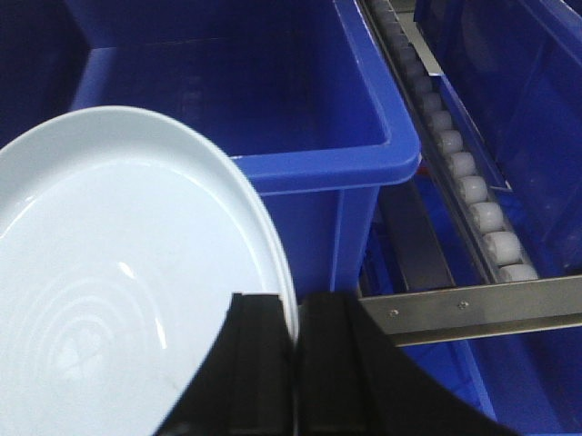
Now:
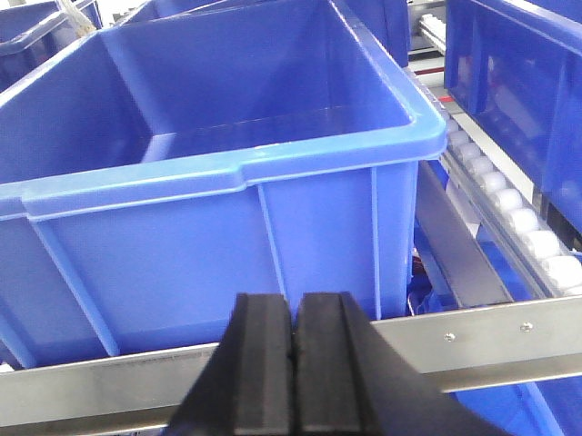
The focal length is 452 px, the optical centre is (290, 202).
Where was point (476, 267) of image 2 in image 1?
[426, 247]
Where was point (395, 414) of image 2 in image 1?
on the gripper
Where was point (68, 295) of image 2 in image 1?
hidden
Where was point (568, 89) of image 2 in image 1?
[540, 70]
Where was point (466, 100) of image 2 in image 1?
[435, 38]
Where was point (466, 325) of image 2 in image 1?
[410, 304]
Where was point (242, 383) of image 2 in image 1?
on the gripper
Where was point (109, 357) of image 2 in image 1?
hidden
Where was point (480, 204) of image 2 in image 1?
[435, 164]
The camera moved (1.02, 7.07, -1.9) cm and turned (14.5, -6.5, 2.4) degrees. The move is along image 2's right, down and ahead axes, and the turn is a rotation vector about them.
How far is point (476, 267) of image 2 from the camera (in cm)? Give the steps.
Match in image 1: (426, 247)
Lens distortion: small
Corrected for the turn = (426, 247) rotated by (-14.5, 6.5, -2.4) degrees = (499, 365)
Parallax in y = 365 - 267 = 98 px
Pixels from centre = 365 - 202 = 163 px
Depth = (focal length · move down - pixels from centre · move ahead) / parallax = (452 · 7.07 - 163 · (-1.9)) / 98 = (3195.64 - (-309.7)) / 98 = 3505.34 / 98 = 35.8 cm
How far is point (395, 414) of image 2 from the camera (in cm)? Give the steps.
Match in image 1: it moves with the camera, so can't triangulate
Depth by eye ≈ 6.8 cm
